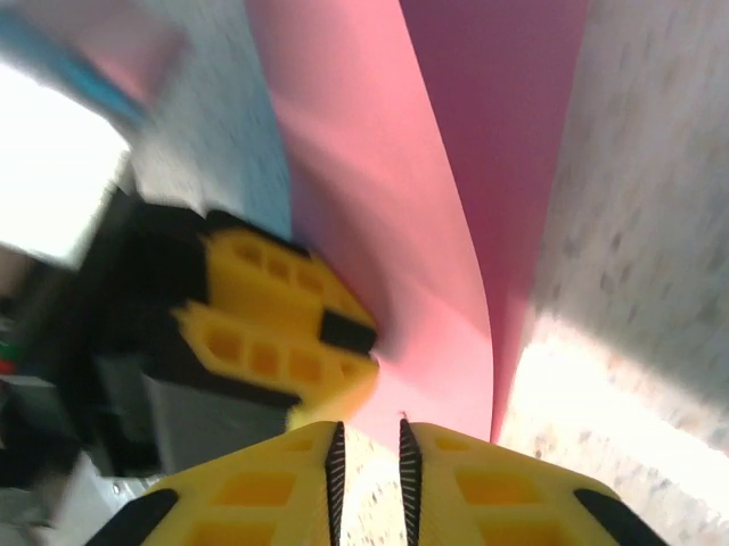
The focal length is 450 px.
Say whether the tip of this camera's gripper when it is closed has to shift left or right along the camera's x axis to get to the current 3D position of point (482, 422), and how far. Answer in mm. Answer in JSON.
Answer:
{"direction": "right", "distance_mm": 34}

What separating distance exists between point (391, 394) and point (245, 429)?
0.204 feet

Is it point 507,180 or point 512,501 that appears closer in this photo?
point 512,501

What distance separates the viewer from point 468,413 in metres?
0.139

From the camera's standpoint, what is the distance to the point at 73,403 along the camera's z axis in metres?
0.102

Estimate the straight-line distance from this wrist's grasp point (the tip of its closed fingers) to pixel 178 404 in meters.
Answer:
0.046

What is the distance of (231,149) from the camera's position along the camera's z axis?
0.633 ft

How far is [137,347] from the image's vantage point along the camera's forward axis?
0.341 ft

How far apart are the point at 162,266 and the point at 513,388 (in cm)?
10.9

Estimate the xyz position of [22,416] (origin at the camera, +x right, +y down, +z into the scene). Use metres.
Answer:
(-0.076, 0.031, 0.098)

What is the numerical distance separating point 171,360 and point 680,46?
0.129 metres

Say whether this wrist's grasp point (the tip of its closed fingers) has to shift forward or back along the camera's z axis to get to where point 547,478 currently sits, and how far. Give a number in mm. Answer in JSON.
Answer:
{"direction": "back", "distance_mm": 28}

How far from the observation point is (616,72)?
3.87 inches

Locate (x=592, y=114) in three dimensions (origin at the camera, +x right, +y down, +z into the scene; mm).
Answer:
(53, -38, 103)

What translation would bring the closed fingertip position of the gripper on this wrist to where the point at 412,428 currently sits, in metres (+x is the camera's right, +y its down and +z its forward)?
(0.007, -0.006, -0.009)

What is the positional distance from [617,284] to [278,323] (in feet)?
0.324

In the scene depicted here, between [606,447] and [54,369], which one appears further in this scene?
[606,447]

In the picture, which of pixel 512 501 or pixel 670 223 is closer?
pixel 512 501

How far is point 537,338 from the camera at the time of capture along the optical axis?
12.2 cm

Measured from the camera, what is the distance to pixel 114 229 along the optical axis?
0.124 metres

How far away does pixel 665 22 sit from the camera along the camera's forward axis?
0.299 ft

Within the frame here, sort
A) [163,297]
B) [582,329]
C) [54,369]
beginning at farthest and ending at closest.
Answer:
[163,297], [582,329], [54,369]

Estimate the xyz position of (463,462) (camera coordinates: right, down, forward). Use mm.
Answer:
(16, 30, 71)

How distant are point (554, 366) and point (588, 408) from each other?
13 mm

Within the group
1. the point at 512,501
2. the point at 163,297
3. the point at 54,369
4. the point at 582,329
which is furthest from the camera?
the point at 163,297

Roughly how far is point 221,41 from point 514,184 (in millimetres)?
140

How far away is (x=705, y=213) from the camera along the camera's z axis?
9.3cm
